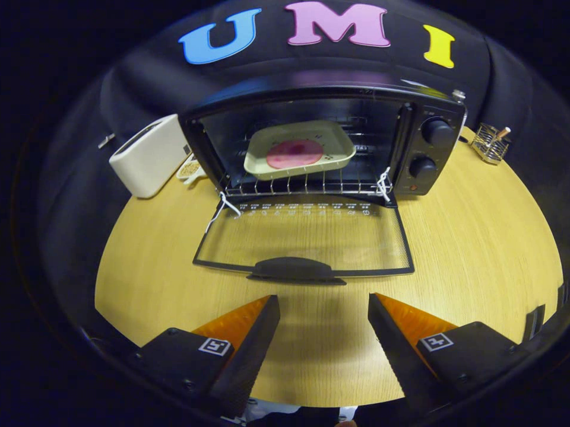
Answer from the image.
### depth of the round wooden table located at 469,249
(Unit: centimetres) A rough figure will do. Digits only.
18

### I'd like the distance from the camera to the toaster oven door located at 303,240. (Unit: centimetres) A rough figure will do. Digits only.
25

### depth check: the spot at pixel 389,220 beyond the spot at pixel 299,331? Return a boolean.
True

### How far is the pale tray located at 298,148 from me, looking through this camera (centimetres)? A rough figure will do. Digits only.
25

### Please tell me the depth of the spot at pixel 154,217 as seen from the camera. (Unit: centimetres) A rough figure will do. Digits only.
35

### Is the spot at pixel 384,227 less than 42 centimetres away from where the picture was taken? Return a boolean.
True

### Camera distance of the spot at pixel 253,187 (centimetres)? A rough figure will do. Digits only.
26

